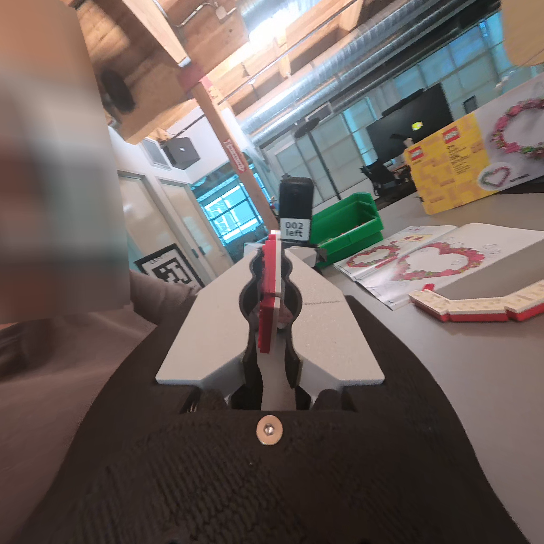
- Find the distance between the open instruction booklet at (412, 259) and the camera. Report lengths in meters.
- It's 0.312 meters away.
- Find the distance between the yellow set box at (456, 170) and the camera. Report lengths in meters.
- It's 0.405 meters away.
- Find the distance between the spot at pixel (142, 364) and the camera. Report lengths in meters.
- It's 0.068 meters away.
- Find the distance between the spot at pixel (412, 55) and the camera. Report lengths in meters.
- It's 4.899 meters away.
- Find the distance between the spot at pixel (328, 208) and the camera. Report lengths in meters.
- It's 0.723 meters away.
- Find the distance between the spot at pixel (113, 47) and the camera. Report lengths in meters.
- It's 2.514 meters away.
